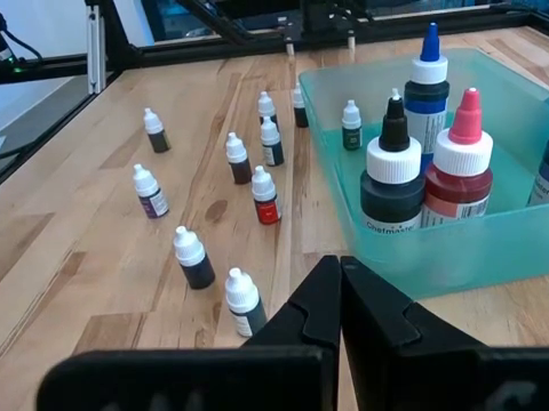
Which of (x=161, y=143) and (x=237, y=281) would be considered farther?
(x=161, y=143)

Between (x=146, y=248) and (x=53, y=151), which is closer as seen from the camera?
(x=146, y=248)

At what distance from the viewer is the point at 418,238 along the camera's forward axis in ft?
0.586

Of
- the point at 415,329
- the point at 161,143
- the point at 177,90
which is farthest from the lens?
the point at 177,90

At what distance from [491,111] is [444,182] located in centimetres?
20.5

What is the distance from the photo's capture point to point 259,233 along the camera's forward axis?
29.2cm

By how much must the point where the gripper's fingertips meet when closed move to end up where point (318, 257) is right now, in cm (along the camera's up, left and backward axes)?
(-1.8, -1.2, -15.4)

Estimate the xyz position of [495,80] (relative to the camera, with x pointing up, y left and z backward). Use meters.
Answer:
(0.112, -0.198, -0.317)

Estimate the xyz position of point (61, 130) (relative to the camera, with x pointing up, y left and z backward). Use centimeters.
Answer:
(9.9, 28.0, -51.6)

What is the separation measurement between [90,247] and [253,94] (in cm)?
30.8

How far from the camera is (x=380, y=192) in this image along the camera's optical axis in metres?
0.187

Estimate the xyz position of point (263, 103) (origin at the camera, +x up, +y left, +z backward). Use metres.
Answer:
(0.107, 0.010, -0.394)

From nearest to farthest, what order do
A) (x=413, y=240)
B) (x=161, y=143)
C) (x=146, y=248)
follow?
(x=413, y=240), (x=146, y=248), (x=161, y=143)

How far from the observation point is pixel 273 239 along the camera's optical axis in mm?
285

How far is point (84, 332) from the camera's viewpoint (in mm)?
243

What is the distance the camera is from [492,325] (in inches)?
7.84

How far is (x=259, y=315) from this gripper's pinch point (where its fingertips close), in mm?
118

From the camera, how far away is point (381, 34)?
629 mm

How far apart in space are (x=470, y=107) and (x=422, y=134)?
128 mm

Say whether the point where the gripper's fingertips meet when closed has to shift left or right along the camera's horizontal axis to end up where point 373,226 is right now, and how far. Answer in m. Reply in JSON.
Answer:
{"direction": "right", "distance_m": 0.036}

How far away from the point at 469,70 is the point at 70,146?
461 millimetres

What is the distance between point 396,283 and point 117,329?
17.4 cm

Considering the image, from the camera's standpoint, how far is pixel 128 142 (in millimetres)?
459

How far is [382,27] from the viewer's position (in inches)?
24.81

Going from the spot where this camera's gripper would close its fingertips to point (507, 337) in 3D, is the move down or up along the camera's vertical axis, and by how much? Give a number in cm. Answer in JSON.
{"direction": "down", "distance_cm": 5.3}

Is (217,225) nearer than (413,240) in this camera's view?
No

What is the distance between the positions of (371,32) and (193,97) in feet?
1.069
